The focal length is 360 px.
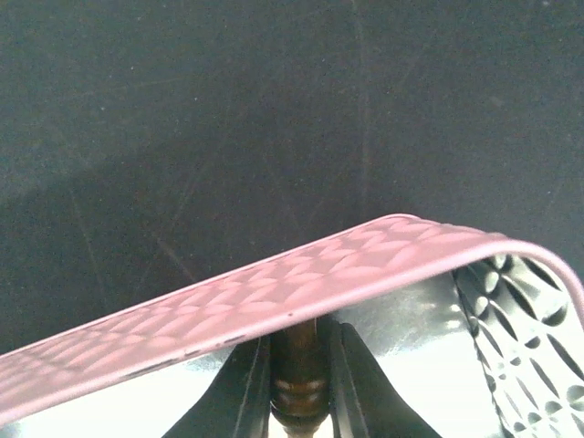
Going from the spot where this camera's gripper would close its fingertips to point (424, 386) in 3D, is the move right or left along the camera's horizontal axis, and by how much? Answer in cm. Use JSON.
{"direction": "right", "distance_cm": 3.7}

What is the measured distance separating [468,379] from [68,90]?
138mm

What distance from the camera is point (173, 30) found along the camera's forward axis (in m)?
0.096

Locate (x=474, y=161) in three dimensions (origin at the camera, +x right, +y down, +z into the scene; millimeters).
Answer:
(53, -17, 101)

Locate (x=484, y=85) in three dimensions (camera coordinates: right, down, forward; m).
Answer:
(0.055, -0.038, 0.100)

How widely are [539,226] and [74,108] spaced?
0.445 ft

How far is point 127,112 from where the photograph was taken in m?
0.097

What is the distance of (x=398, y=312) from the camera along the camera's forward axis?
0.330 ft

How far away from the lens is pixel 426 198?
0.101m

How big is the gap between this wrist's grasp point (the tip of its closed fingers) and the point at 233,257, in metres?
0.030

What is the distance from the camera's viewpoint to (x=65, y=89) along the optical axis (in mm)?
96

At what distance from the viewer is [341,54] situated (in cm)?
9.8

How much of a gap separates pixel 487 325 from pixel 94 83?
121 millimetres

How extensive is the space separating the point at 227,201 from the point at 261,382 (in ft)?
0.164

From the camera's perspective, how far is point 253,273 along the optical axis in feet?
0.293

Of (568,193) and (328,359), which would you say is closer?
(328,359)

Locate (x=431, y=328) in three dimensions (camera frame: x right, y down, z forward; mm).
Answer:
(41, 31, 101)

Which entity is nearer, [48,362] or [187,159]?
[48,362]

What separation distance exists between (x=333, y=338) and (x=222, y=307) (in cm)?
2.8

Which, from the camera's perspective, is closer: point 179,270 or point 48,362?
point 48,362

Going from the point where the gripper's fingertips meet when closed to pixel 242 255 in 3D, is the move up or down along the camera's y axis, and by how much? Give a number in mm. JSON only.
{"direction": "up", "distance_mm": 23}

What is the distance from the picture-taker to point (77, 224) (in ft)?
0.322

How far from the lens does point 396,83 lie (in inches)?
3.89

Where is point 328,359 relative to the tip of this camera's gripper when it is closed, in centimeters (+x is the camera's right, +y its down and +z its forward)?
(0.6, -0.2, -1.5)

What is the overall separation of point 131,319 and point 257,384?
1.51 inches
